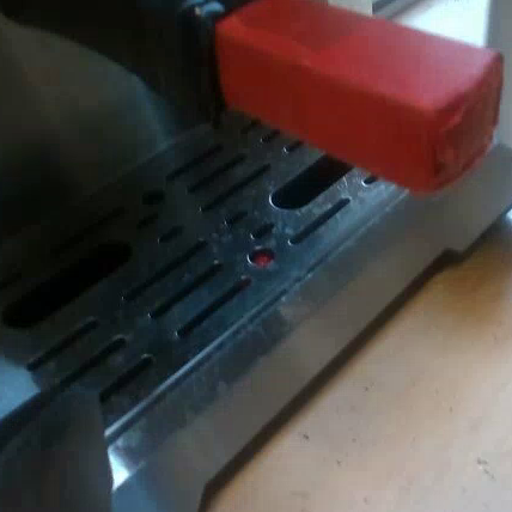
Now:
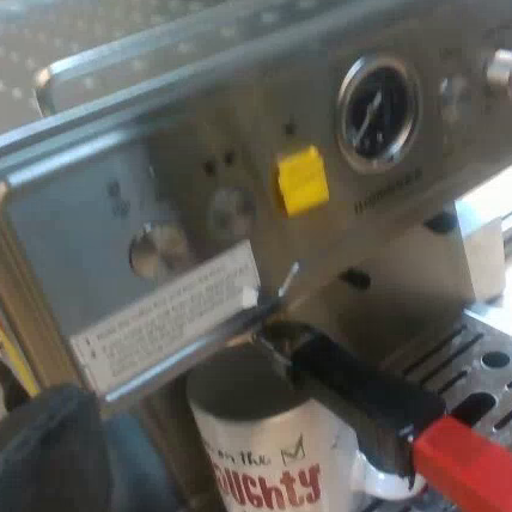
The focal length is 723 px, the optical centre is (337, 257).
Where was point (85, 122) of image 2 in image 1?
out of view
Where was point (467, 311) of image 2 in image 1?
hidden
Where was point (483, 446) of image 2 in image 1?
[355, 19]
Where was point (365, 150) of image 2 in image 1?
out of view
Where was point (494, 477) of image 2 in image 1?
[378, 56]
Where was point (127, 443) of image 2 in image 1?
out of view
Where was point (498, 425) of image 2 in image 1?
[369, 177]
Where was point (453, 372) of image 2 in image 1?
hidden
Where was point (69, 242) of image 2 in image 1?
out of view
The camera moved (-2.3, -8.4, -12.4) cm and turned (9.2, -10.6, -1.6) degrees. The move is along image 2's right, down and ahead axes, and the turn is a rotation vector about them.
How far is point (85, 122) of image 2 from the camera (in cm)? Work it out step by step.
In image 1: out of view, so can't triangulate
Depth by eye ≈ 20.9 cm
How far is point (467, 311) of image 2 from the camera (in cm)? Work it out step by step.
In image 1: hidden, so can't triangulate
Depth by eye ≈ 53.8 cm
